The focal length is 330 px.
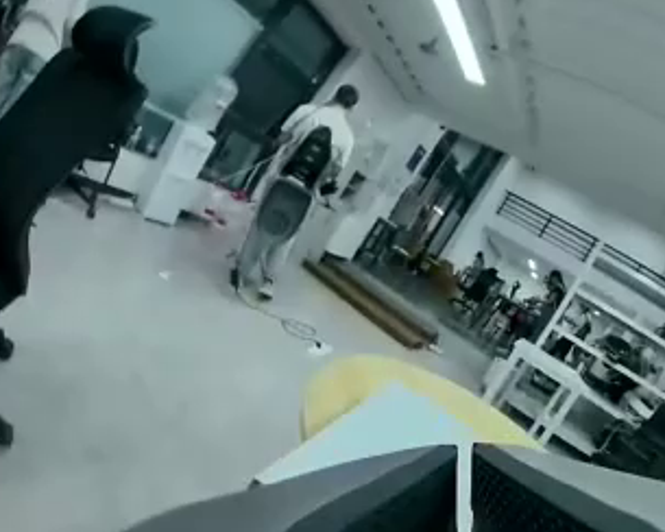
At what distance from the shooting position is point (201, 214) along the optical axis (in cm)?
399.1

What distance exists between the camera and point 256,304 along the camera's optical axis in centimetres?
302.3

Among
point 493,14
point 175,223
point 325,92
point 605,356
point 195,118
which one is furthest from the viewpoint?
point 325,92

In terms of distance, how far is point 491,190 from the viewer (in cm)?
666.5

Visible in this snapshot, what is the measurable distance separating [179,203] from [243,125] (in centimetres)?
155.9

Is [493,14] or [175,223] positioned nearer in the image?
[493,14]

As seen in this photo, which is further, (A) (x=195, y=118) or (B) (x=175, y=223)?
(B) (x=175, y=223)

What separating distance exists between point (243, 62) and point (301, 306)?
9.961 feet

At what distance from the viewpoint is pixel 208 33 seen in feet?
11.793

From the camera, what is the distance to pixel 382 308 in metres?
4.373

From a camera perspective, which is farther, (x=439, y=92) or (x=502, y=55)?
(x=439, y=92)

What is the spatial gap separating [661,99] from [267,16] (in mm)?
4412

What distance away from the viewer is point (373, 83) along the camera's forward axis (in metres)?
4.798

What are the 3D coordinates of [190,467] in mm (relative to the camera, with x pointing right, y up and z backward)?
(-634, -789, -1302)

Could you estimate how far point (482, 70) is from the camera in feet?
8.986

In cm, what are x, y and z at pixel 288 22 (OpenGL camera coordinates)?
(-78.1, 305.4, -396.4)

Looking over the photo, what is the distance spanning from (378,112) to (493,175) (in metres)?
3.267

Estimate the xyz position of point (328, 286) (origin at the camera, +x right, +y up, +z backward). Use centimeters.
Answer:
(-6.4, -27.8, -462.9)

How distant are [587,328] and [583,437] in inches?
51.49

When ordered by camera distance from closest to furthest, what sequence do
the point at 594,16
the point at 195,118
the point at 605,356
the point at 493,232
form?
the point at 594,16, the point at 605,356, the point at 195,118, the point at 493,232

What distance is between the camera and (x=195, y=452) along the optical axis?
4.540 feet

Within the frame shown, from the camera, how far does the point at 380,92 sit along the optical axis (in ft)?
16.254

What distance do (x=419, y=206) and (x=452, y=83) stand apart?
2.877 m
